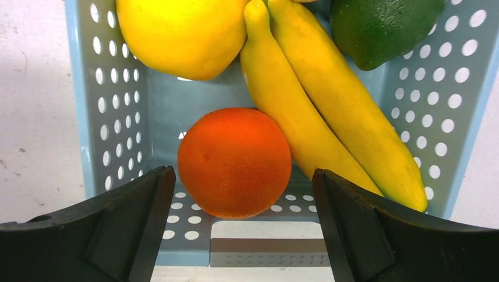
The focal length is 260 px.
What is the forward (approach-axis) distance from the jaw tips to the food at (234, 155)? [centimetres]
About 0.8 centimetres

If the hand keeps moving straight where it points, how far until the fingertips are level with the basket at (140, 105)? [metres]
About 0.061 metres

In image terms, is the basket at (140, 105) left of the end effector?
Yes

